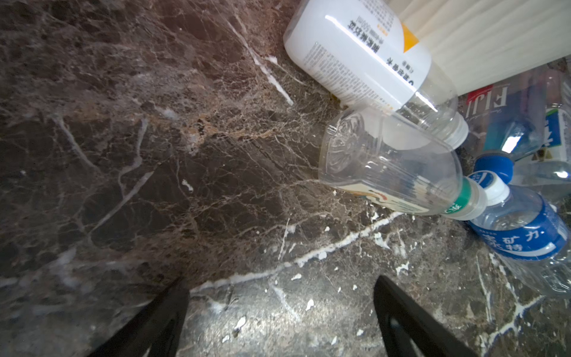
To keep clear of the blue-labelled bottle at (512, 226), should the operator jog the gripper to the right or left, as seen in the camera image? left
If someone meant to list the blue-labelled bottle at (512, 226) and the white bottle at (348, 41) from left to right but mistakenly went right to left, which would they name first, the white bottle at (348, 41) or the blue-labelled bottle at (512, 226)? the blue-labelled bottle
